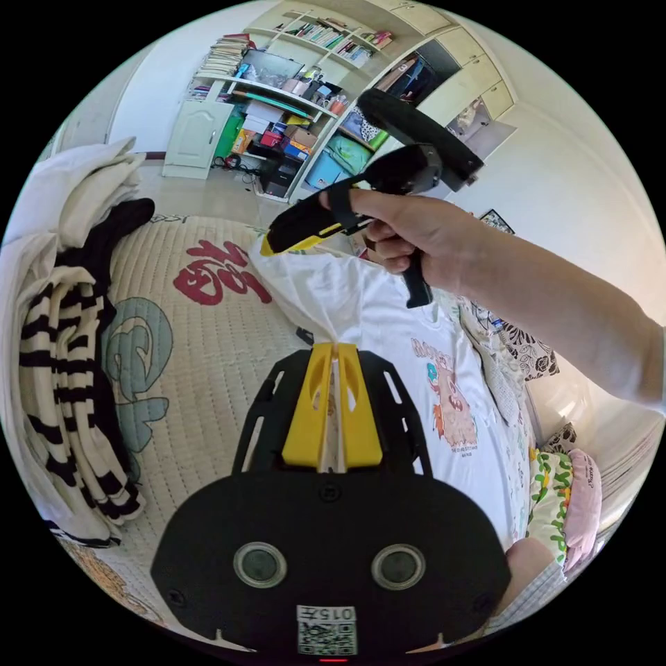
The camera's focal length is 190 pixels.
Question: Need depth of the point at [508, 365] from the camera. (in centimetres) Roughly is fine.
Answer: 92 centimetres.

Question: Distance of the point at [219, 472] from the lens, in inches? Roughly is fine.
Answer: 5 inches.

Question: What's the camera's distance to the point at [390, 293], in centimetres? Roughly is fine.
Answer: 47 centimetres.

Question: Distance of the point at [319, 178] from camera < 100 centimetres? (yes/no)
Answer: No.

